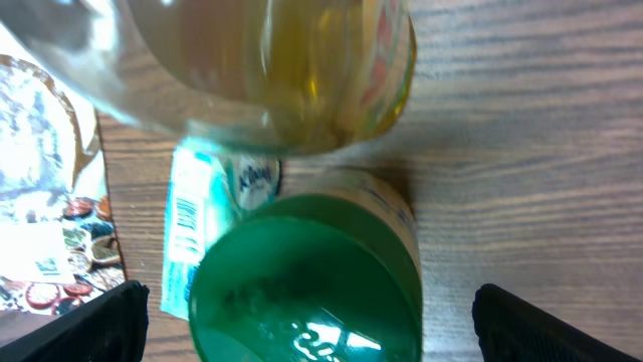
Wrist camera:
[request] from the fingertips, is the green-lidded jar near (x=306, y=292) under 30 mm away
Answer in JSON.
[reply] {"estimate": true}
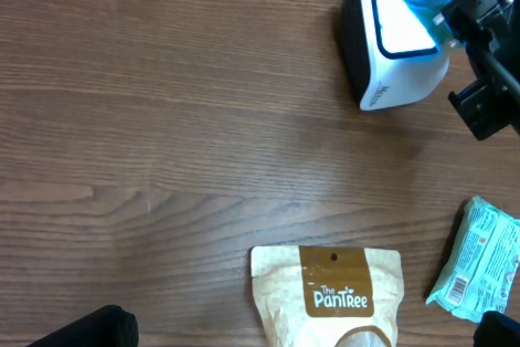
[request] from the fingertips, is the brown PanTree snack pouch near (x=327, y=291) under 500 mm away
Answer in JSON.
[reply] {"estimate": true}
